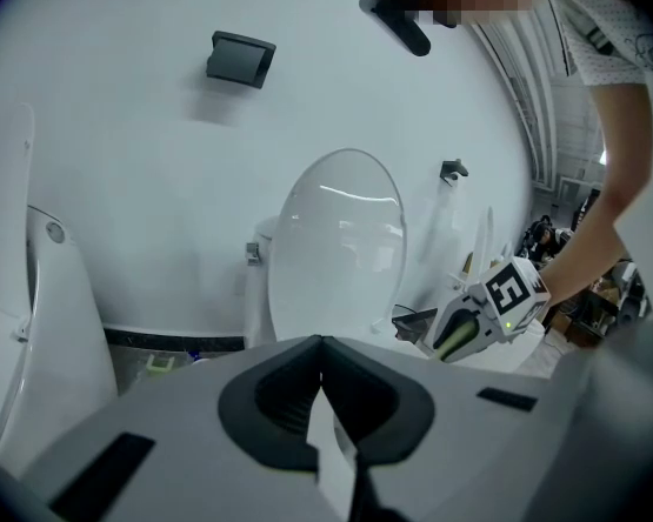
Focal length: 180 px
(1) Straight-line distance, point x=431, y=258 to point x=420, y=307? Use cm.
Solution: 43.0
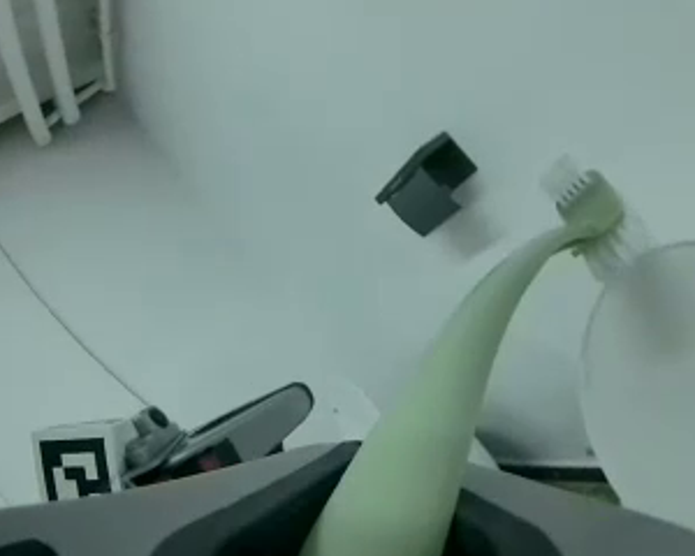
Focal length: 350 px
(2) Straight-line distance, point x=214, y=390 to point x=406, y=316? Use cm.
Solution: 88.6
